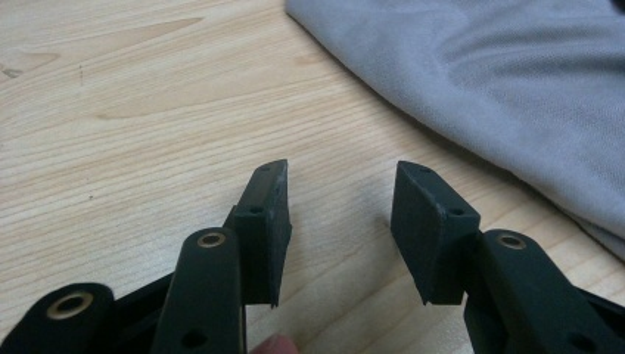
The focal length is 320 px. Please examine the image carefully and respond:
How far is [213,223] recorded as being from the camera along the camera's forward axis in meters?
0.112

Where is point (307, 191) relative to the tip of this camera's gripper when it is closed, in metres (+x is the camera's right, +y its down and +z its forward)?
(-0.012, -0.002, 0.004)

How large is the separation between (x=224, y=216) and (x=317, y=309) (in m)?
0.045

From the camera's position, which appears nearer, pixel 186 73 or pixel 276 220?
pixel 276 220

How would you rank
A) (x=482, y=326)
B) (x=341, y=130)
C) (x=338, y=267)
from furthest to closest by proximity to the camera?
(x=341, y=130) → (x=338, y=267) → (x=482, y=326)

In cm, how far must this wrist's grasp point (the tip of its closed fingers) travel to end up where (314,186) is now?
1.1

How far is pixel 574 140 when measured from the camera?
122 millimetres

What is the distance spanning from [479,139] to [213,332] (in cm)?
11.4

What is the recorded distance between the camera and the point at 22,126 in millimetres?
137

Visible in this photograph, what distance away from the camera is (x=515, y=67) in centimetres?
14.1

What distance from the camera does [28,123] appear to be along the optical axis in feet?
0.451

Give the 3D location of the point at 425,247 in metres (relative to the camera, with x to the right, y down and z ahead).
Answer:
(0.027, 0.017, 0.076)

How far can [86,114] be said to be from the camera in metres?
0.139

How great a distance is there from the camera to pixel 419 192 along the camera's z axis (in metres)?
0.079

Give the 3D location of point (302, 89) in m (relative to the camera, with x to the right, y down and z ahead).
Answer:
(-0.004, -0.040, 0.144)

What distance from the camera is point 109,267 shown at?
10.5 centimetres

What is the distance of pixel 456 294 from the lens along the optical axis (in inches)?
2.92

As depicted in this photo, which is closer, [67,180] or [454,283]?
[454,283]

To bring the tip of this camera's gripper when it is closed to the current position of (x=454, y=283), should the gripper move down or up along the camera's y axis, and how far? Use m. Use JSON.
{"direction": "down", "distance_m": 0.017}

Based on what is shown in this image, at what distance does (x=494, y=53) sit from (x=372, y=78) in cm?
6.1

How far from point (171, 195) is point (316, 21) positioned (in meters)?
0.108

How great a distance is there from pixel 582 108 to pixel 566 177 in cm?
3.8

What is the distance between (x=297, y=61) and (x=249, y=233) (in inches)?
4.20

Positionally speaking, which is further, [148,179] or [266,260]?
[148,179]

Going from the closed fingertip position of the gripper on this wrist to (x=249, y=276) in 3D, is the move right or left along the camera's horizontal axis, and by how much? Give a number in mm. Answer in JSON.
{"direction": "left", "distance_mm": 24}

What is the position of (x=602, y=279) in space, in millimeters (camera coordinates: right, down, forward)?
(91, 32, 100)

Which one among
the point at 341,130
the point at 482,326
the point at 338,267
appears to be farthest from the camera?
the point at 341,130
